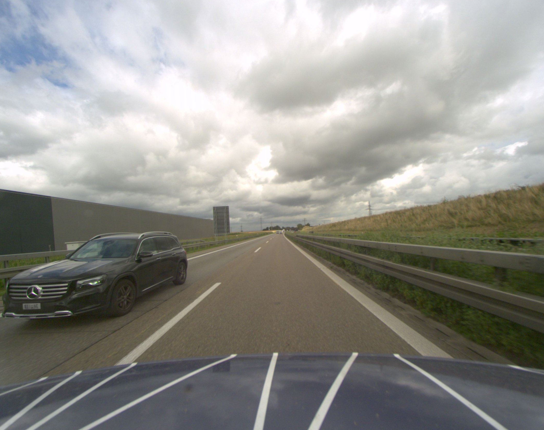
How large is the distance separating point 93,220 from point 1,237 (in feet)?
79.9

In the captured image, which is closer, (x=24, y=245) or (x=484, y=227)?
(x=484, y=227)

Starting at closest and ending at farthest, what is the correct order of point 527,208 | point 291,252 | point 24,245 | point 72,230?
point 291,252
point 527,208
point 24,245
point 72,230

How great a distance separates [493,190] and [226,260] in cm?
3829

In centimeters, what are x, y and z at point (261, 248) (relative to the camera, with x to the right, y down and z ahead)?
(-102, 353, 2431)

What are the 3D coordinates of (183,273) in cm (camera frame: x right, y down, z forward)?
(-284, 187, 745)

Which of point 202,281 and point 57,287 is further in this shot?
point 202,281

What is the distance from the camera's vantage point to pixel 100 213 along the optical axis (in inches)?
3002

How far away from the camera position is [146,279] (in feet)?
17.8

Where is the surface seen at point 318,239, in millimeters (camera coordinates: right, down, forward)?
(3184, 1709, 15927)

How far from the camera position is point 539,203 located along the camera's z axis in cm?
2249

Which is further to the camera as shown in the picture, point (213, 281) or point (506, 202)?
point (506, 202)

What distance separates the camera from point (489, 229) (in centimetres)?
2470

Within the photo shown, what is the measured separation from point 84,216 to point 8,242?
20.5 meters

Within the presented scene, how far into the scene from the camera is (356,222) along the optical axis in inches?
3027

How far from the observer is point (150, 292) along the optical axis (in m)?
5.59

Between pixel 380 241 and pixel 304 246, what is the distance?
1632 centimetres

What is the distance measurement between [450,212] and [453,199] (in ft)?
20.6

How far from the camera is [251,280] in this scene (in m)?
8.17

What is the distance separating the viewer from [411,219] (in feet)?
143

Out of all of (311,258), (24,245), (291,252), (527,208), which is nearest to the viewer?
(311,258)

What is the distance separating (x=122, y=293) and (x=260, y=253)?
13.9 meters

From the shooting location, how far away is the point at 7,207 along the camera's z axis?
50757mm
